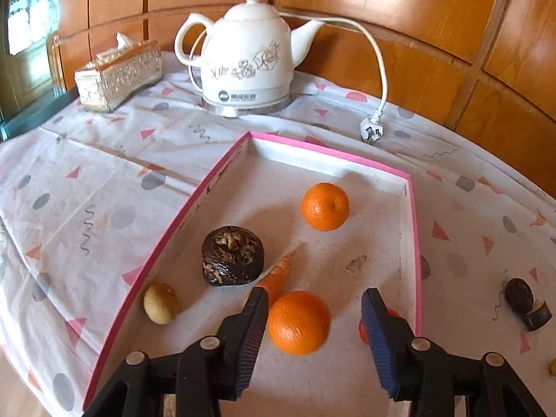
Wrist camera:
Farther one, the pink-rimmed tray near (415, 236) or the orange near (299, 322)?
The pink-rimmed tray.
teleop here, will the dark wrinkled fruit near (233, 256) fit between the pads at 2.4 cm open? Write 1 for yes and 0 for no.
0
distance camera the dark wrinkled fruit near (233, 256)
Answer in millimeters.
168 mm.
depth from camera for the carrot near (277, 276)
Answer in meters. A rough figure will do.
0.17 m.
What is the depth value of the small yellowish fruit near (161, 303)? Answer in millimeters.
137 mm.
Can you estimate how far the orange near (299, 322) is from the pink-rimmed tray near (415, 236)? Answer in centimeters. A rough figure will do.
12 cm.
